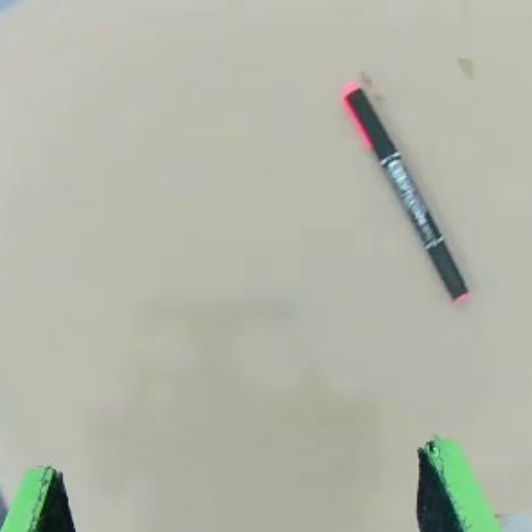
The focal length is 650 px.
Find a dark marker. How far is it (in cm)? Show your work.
Location: (354, 99)
Edges: (349, 85), (467, 301)
Size in pixels = √((467 - 349)² + (301 - 85)²) = 246 px
Real size ≈ 13.5 cm
Distance from the camera = focal length × real size / size in pixels = 650 × 13.5 / 246 = 35.7 cm
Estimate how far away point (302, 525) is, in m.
0.36
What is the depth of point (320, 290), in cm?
35.8
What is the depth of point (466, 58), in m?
0.34
